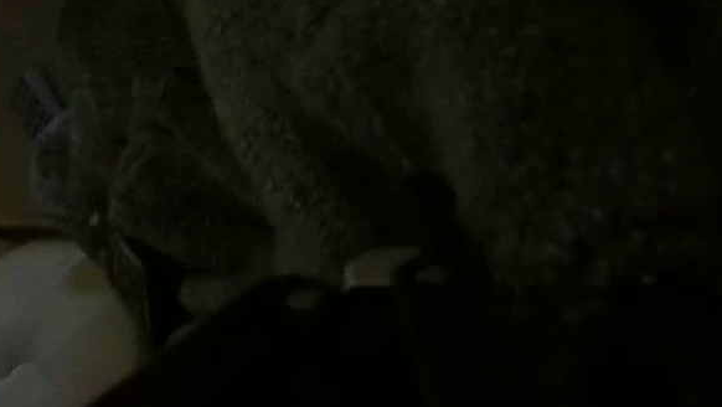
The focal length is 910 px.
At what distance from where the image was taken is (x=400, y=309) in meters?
0.125

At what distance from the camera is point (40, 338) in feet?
2.025

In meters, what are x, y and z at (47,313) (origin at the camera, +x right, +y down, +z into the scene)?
(-0.222, 0.077, 0.645)

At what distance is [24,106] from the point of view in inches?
29.74

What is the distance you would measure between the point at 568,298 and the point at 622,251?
1.1 centimetres

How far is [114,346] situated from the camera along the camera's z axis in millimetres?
560

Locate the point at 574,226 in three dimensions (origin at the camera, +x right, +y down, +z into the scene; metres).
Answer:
(0.032, 0.003, 0.141)

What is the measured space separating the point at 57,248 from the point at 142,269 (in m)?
0.295

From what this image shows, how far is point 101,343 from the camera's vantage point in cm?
57.1

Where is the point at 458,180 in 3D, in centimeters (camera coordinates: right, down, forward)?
(1.7, -0.4, 15.8)

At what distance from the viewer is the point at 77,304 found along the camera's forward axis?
638mm

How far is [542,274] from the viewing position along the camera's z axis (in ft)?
0.465

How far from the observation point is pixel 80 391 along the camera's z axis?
0.527m

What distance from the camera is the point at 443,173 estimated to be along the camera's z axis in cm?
16.9
